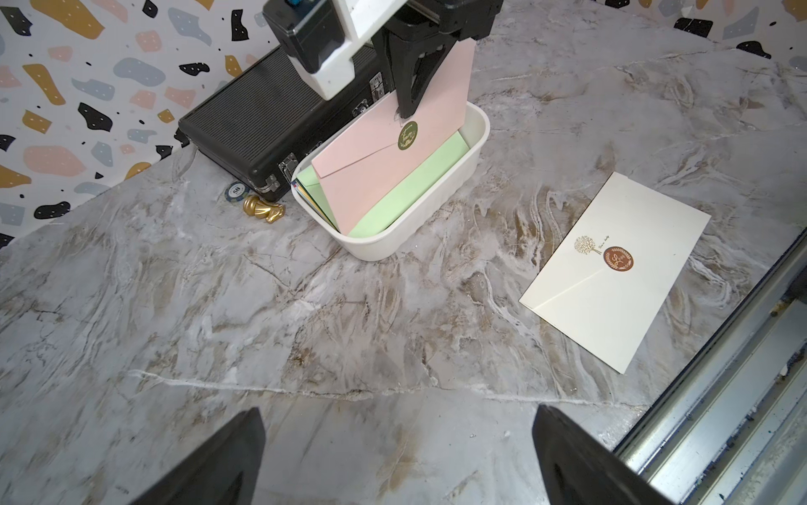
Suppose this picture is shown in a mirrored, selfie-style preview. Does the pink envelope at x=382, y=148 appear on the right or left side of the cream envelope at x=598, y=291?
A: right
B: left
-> A: right
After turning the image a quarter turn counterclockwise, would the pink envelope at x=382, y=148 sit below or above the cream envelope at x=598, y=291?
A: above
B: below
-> B: below
